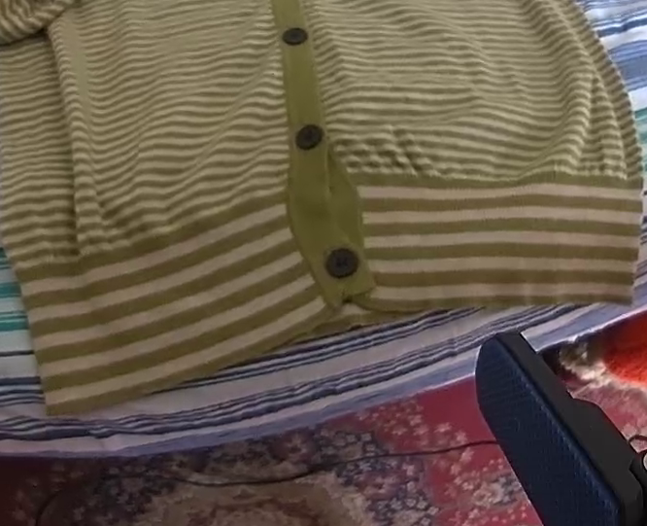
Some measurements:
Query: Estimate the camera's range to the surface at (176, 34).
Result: 382 millimetres.
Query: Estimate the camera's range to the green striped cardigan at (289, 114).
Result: 351 millimetres.
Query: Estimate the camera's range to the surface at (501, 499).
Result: 741 millimetres.
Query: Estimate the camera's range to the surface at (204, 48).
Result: 376 millimetres.
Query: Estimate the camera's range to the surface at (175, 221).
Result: 318 millimetres.
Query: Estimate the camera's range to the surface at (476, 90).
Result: 370 millimetres.
